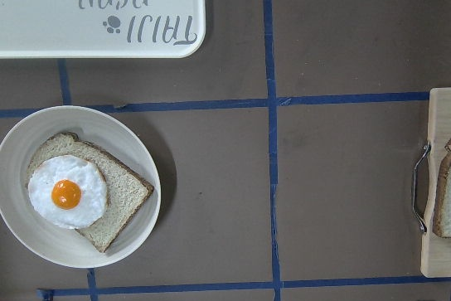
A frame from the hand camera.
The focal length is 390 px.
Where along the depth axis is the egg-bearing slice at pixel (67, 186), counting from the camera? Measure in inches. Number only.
17.8
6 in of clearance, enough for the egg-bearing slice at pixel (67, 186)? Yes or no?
yes
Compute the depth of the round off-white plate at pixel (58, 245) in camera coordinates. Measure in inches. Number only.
19.0
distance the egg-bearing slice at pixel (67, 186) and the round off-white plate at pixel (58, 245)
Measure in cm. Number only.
8.4
